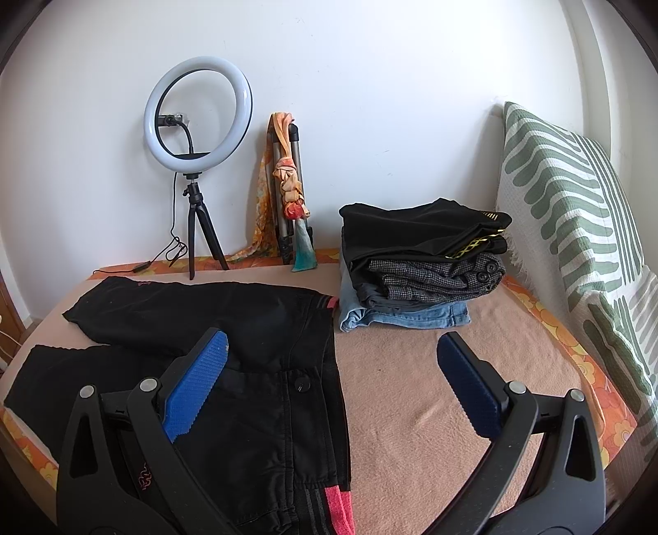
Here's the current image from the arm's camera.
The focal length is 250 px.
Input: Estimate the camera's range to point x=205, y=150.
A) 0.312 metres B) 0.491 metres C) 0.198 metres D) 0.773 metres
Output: B
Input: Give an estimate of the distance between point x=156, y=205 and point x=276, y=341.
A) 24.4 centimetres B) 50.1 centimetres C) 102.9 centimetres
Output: B
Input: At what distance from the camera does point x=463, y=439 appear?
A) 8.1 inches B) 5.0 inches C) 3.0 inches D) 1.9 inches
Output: A
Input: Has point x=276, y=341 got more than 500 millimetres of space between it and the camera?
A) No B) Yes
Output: A
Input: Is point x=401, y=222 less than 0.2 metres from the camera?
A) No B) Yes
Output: A
